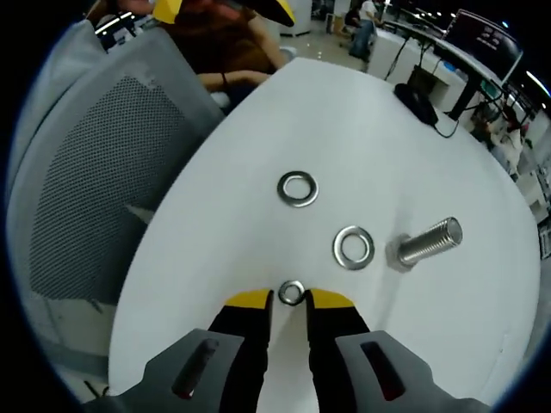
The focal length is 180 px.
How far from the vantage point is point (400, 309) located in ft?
0.37

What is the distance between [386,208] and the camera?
152mm

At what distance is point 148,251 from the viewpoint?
0.436ft

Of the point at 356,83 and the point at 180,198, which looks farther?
the point at 356,83

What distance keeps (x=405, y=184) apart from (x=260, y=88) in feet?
0.81

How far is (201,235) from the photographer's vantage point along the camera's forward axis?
141 mm

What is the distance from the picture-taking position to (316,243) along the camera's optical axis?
0.458ft

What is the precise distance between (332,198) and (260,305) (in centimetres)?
10.8

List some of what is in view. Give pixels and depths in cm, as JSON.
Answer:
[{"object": "small washer", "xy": [293, 292], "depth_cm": 12.4}, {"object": "large upright bolt", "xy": [429, 243], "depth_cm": 9.0}]

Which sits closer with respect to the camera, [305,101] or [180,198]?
[180,198]

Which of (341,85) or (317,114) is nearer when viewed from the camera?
(317,114)

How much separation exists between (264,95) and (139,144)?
18.3 cm

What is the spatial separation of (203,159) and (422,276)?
24.7 centimetres

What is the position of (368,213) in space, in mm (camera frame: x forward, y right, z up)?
(150, 76, -4)

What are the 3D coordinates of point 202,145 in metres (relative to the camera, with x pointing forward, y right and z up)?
(0.184, -0.091, 0.073)

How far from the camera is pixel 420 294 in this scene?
11.7 cm

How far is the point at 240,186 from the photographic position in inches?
6.33

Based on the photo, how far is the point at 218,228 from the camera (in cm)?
14.4
